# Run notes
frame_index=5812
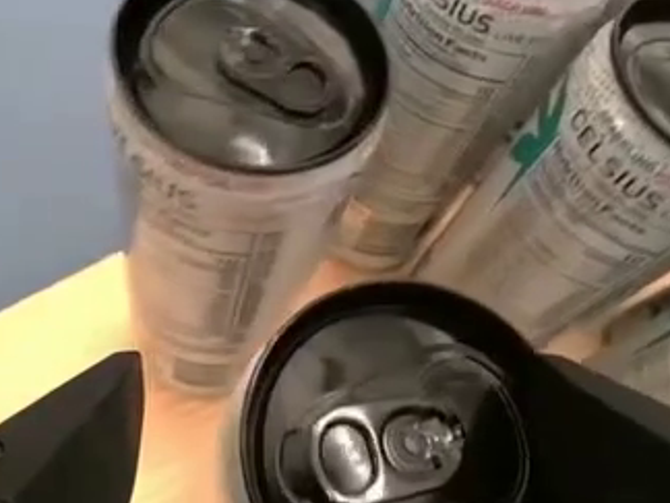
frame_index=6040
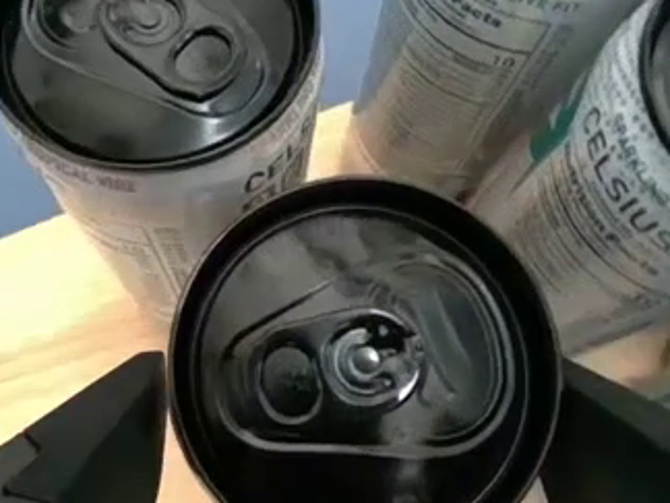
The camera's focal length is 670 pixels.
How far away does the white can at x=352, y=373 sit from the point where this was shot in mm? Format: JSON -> {"value_mm": 91}
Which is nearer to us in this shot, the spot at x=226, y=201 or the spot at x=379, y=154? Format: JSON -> {"value": "spot at x=226, y=201"}
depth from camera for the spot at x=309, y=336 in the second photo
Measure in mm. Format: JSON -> {"value_mm": 92}
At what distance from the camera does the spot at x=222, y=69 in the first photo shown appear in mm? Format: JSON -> {"value_mm": 126}
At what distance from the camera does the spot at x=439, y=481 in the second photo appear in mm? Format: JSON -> {"value_mm": 89}
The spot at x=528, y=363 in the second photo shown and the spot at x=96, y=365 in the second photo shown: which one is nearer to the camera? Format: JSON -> {"value": "spot at x=528, y=363 in the second photo shown"}
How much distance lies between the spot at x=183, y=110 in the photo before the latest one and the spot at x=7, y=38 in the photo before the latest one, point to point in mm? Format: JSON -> {"value_mm": 281}
